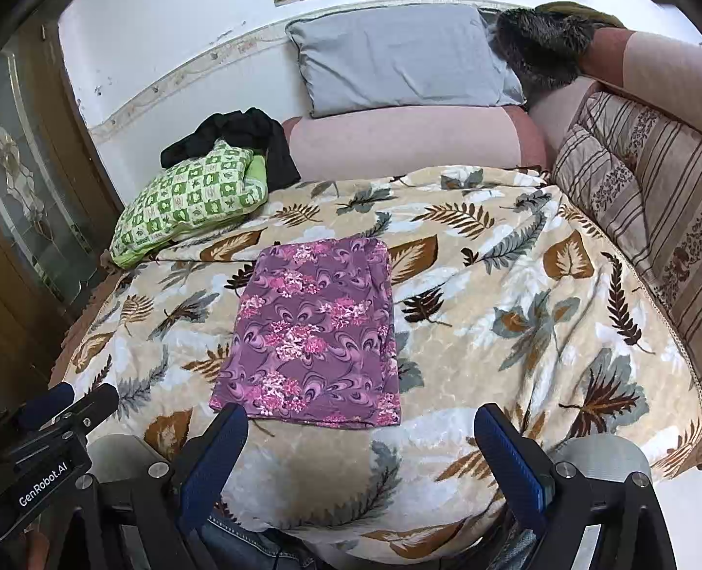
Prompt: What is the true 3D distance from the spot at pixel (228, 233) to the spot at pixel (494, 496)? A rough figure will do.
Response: 30 inches

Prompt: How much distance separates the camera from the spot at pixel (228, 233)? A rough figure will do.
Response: 28 inches

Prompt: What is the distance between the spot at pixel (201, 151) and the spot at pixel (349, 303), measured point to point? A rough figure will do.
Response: 26 inches

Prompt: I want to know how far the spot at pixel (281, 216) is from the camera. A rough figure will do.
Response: 30 inches

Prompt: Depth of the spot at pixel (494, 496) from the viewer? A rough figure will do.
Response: 9 inches

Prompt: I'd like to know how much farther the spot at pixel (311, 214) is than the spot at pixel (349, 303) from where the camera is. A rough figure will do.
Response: 12 inches

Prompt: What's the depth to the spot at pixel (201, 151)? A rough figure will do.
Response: 29 inches

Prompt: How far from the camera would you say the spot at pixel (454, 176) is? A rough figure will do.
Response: 28 inches

